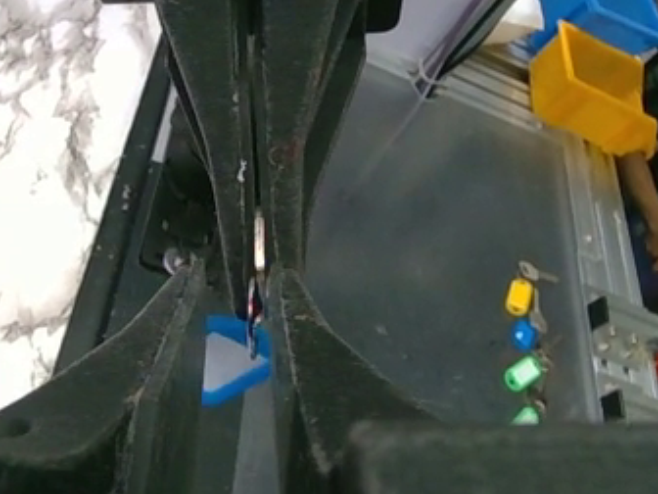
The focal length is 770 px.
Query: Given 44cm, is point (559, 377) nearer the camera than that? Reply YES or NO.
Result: NO
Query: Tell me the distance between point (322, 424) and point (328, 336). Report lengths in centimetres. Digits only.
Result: 3.1
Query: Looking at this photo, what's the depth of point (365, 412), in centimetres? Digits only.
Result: 8.3
